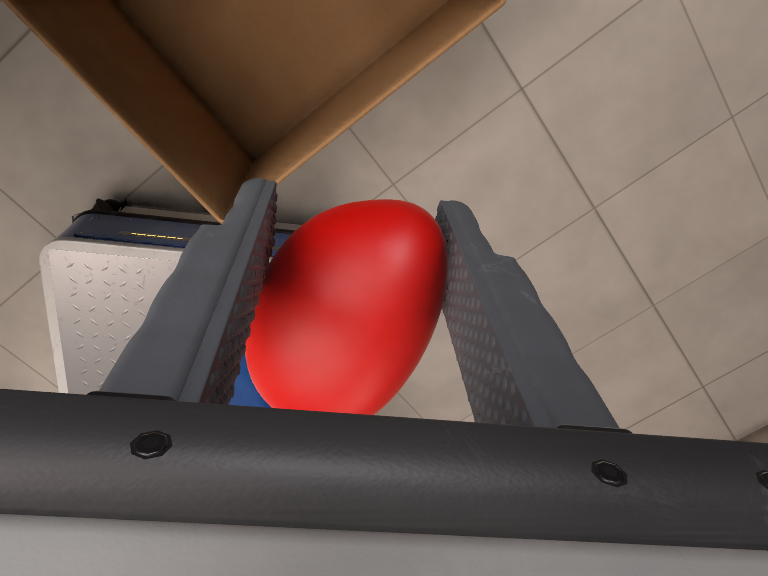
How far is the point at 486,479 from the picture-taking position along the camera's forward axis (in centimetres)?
7.2

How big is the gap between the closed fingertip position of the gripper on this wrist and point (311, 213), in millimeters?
1059

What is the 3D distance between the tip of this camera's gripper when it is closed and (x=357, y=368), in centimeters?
6.0

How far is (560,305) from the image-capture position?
4.575 feet

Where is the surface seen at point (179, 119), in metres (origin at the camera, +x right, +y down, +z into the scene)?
(-0.344, -0.283, 0.973)

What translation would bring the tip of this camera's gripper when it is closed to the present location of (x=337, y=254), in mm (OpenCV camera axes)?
(-3, 14, -38)

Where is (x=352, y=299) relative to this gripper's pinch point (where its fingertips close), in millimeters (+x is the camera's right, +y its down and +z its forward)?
(1, 27, -41)

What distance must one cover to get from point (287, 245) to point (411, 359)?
5.2 centimetres

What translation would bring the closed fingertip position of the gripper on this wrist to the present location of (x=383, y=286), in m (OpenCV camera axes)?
(0.010, 0.023, -0.041)

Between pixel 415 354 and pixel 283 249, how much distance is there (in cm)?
5.2

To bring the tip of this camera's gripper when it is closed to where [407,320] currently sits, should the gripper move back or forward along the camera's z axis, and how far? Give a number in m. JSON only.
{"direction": "back", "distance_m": 0.040}

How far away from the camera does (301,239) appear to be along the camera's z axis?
0.18 meters

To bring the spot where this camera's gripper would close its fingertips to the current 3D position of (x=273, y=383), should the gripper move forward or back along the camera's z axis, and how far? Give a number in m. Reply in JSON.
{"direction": "back", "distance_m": 0.028}

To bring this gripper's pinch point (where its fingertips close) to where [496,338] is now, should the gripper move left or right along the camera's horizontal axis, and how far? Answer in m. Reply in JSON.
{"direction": "right", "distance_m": 0.035}

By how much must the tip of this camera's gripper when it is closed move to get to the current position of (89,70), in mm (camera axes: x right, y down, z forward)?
(-399, -278, 597)

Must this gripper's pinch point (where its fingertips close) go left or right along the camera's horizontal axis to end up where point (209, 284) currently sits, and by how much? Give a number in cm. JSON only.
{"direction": "left", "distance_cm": 2.8}

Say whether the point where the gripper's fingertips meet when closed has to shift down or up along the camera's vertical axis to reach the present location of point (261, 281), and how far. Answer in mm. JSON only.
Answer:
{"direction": "down", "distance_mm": 22}

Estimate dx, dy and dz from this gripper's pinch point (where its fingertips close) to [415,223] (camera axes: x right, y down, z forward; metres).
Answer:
(0.019, 0.005, -0.036)

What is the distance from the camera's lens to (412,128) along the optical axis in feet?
3.85

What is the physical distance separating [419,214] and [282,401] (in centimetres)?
7.2
